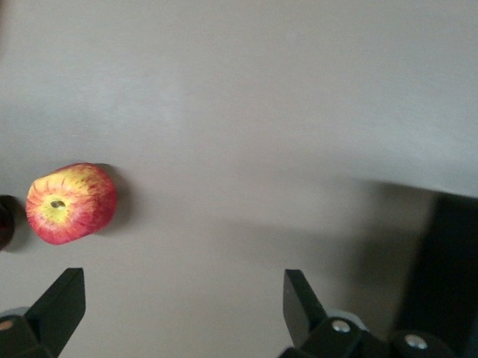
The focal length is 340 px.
(1) If the gripper stays put, must the apple seen at (70, 203) move to the right to align with it? Write 1 for yes and 0 for no.
Solution: 1
(2) down or up in the image to bring the gripper closer to the apple seen at (70, 203)?
Solution: up
(3) In the direction the gripper is pointing, would moving 20 centimeters leave the fingertips short of the apple seen at (70, 203)? Write 1 for yes and 0 for no.
Solution: 0
